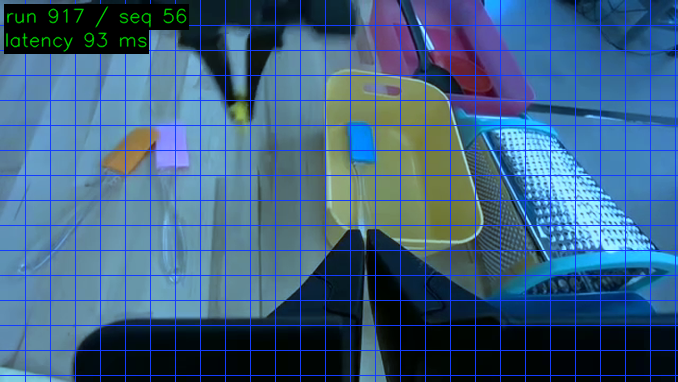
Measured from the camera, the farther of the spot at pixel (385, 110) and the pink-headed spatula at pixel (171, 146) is the spot at pixel (385, 110).
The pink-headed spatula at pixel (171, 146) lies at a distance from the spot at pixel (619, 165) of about 93 inches.
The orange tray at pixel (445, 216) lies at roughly 14 inches from the camera.
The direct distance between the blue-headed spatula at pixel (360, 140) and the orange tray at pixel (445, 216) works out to 5 inches.
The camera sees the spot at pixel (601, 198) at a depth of 13 inches.
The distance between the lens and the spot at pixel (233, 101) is 12 inches.
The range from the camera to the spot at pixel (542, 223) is 12 inches.
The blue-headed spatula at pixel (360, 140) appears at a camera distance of 17 inches.
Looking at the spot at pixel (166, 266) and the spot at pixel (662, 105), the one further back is the spot at pixel (662, 105).
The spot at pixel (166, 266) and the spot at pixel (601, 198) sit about 16 inches from each other.
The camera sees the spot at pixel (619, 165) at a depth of 76 inches.
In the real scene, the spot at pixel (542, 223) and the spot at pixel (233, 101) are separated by 11 inches, point to point.
